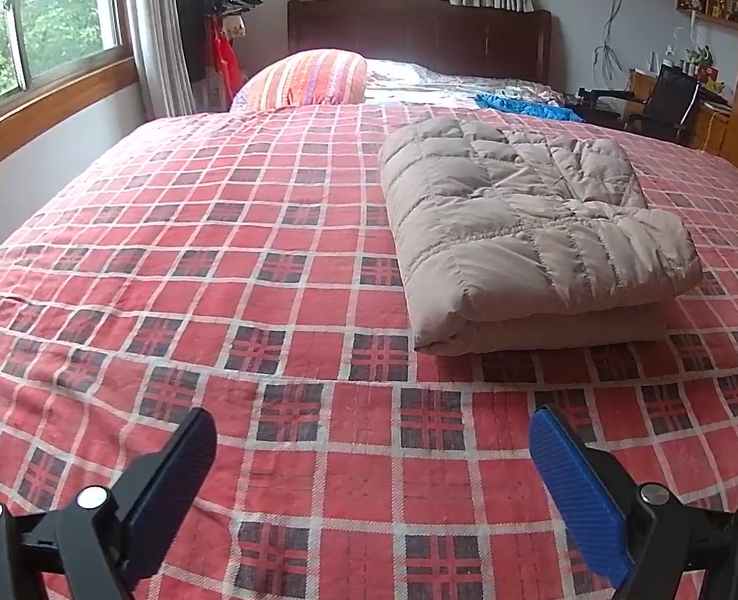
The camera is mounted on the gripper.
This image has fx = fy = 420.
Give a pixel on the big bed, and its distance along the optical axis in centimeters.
(305,509), 22 cm
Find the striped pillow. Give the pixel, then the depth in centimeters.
(305,77), 141 cm
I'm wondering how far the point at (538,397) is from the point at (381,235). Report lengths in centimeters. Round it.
The Euclidean distance from the point at (381,235) to the point at (538,397) measures 23 cm.
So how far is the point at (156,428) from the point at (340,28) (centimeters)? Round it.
Between the point at (156,428) and the point at (340,28), the distance is 285 cm.
